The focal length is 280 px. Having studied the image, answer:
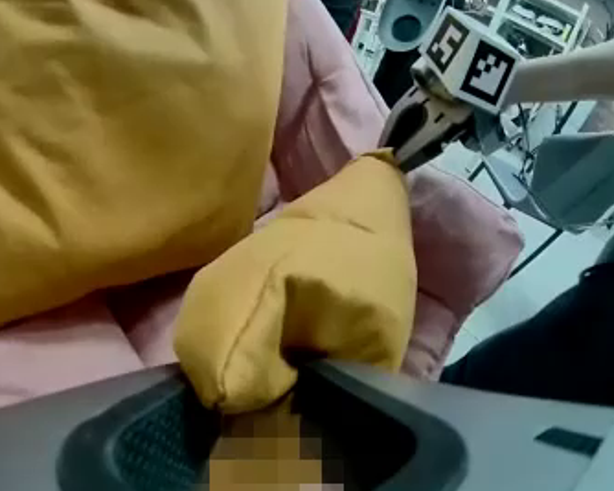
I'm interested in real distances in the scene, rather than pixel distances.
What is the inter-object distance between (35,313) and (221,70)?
24.4 cm

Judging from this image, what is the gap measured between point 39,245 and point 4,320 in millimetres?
63

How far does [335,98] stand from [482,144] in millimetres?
234

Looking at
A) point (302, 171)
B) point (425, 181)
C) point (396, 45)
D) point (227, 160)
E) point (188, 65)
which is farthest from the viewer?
point (396, 45)

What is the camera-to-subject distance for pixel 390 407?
0.07 metres

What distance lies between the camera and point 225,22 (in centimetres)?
19.9

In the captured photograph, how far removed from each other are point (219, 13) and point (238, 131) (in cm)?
11.3

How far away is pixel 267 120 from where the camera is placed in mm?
296

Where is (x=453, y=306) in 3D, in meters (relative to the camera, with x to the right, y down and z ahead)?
(0.227, 0.095, 0.418)

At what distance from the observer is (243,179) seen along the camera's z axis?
296 millimetres

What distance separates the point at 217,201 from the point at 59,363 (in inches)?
7.77

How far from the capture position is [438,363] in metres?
0.39

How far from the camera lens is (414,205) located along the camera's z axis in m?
0.39

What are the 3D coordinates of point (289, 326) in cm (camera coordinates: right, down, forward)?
(-0.7, 3.3, 11.2)

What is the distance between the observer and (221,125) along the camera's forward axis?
0.23 m

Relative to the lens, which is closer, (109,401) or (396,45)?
(109,401)

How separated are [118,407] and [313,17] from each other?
21.02 inches

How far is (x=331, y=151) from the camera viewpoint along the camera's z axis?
0.43 m

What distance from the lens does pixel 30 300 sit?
0.407 ft

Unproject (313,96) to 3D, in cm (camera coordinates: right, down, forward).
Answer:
(1.7, -24.5, 42.3)

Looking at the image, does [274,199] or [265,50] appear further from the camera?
[274,199]

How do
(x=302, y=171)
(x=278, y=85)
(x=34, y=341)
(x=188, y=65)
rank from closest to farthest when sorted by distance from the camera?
(x=34, y=341) < (x=188, y=65) < (x=278, y=85) < (x=302, y=171)

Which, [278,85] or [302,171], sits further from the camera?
[302,171]
